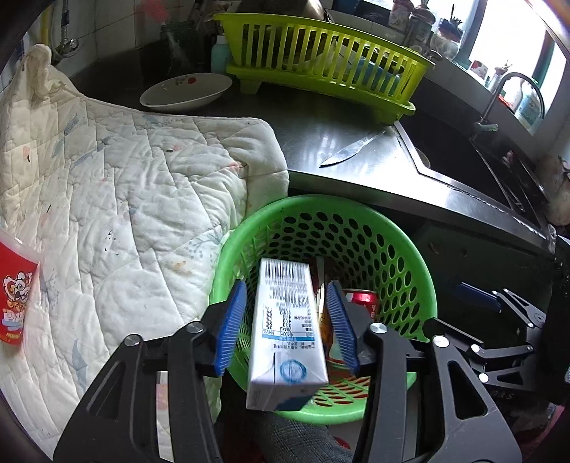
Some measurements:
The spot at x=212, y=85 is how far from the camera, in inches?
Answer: 14.4 in
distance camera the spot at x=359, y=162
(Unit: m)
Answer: 0.298 m
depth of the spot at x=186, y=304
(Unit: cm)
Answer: 15.5 cm
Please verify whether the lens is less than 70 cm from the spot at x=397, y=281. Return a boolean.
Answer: true
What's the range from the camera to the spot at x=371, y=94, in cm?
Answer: 33.7 cm
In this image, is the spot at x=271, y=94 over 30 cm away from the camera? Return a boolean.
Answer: true
